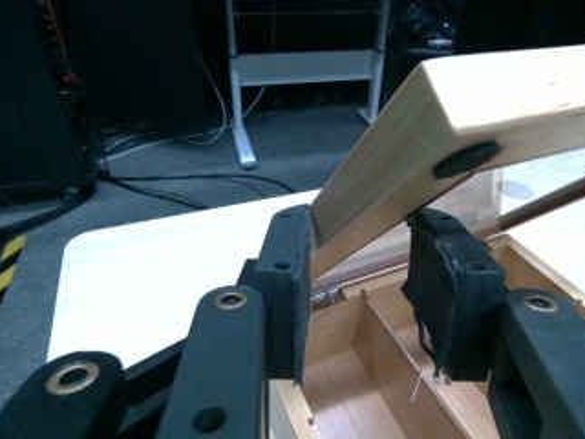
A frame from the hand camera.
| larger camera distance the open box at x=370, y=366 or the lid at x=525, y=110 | The open box. |
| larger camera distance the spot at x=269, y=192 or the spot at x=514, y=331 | The spot at x=269, y=192. |
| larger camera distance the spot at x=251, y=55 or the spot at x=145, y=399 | The spot at x=251, y=55. |
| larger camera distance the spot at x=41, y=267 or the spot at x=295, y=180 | The spot at x=295, y=180. |
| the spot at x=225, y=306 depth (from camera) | 3 in. |
